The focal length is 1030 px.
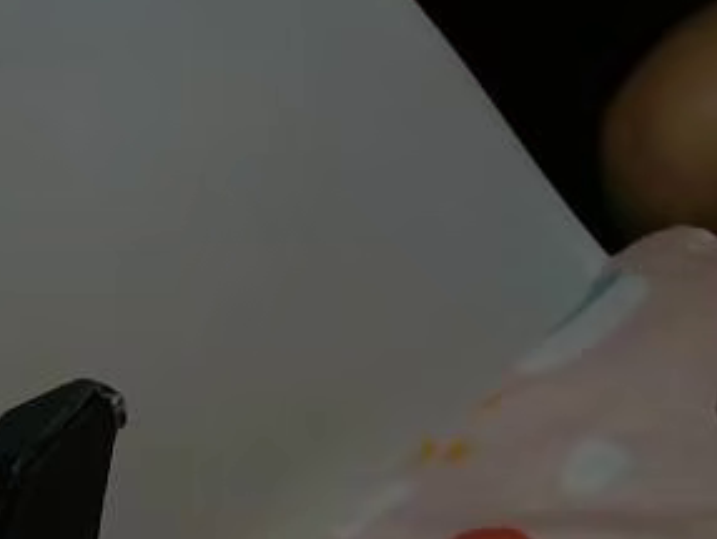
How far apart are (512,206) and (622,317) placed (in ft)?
0.237

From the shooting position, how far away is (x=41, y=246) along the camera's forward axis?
401 millimetres

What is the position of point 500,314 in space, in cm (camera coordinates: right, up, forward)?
(6.5, -2.1, 47.1)

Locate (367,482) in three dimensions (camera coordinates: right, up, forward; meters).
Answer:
(0.004, -0.092, 0.438)

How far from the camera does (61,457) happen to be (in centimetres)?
9.3

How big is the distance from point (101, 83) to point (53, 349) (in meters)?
0.108

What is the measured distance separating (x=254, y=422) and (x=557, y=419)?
0.425 feet

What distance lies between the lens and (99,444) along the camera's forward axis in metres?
0.107

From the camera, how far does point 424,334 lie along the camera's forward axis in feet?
1.495

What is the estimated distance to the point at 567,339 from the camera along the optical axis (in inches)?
18.76

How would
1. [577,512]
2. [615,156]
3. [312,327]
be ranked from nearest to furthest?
1. [577,512]
2. [312,327]
3. [615,156]

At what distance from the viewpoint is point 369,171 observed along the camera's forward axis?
1.470ft

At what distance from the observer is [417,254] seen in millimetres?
457

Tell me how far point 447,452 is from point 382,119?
14.9 cm

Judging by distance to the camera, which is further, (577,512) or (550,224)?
(550,224)

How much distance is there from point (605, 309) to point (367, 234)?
4.81 inches

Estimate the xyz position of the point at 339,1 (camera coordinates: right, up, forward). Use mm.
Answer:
(-8, 114, 438)

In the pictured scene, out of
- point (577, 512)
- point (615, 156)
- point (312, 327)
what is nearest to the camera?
point (577, 512)

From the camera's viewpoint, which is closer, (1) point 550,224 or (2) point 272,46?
(2) point 272,46

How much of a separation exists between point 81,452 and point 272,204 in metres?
0.336

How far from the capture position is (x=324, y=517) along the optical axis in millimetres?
430

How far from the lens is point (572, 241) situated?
0.492 metres
